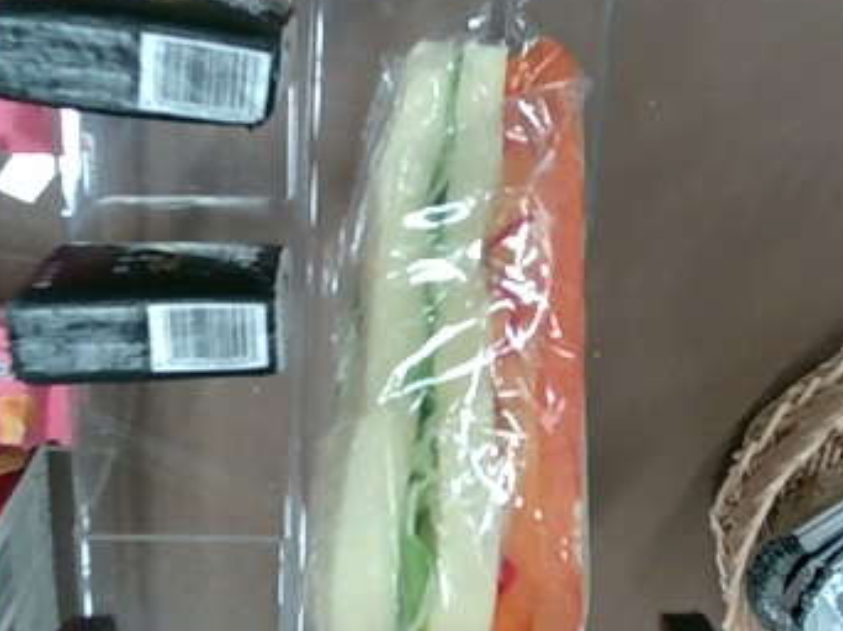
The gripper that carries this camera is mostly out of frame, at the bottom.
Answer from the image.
Operator: The sandwich at (459, 375) sits on which side of the fingers, left or right?
Robot: Right
Operator: Tell me the along-axis distance from the gripper's tips to the sandwich at (459, 375).
Robot: Around 43 mm
